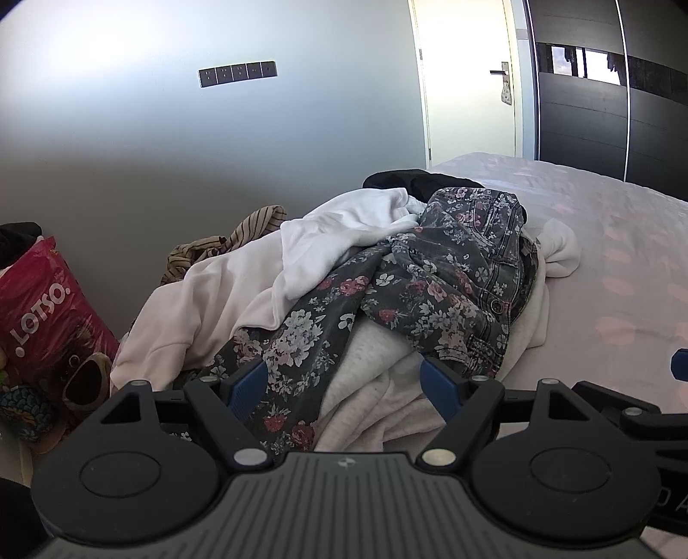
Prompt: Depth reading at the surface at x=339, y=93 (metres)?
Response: 1.7 m.

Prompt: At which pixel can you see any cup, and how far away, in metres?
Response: Not visible.

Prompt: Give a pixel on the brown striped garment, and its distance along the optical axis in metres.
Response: x=228, y=241, 0.5 m

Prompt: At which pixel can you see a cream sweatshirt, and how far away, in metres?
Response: x=215, y=297, 0.3 m

